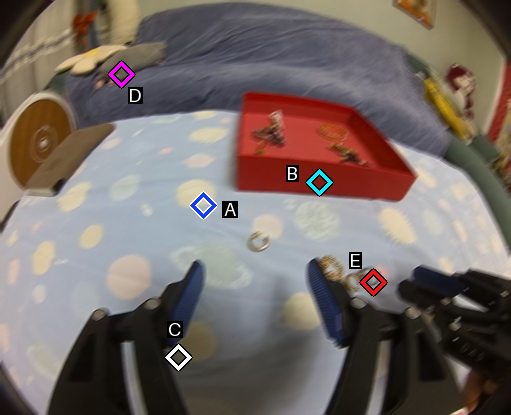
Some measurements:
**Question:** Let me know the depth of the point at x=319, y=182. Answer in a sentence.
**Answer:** The point at x=319, y=182 has a depth from the camera of 21.3 cm.

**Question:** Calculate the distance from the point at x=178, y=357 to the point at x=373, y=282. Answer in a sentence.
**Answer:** The point at x=373, y=282 lies at a distance from the point at x=178, y=357 of about 18.2 cm.

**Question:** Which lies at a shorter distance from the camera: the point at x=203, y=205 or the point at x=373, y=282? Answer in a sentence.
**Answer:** Looking at the point at x=203, y=205 and the point at x=373, y=282, the camera sits closer to the point at x=373, y=282.

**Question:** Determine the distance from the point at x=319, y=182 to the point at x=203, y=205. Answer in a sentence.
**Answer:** Going straight from the point at x=319, y=182 to the point at x=203, y=205 covers 13.1 cm.

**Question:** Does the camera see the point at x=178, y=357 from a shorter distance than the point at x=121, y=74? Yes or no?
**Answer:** Yes.

